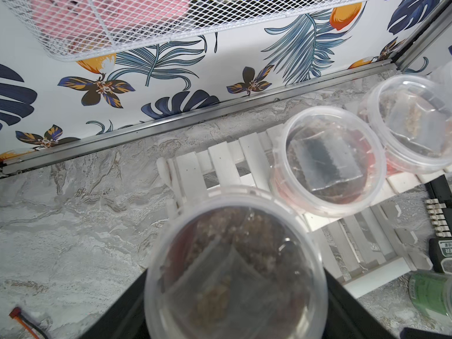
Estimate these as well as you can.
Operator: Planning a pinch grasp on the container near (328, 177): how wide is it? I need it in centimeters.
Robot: 6.8 cm.
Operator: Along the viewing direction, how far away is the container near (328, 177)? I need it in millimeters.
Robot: 124 mm.
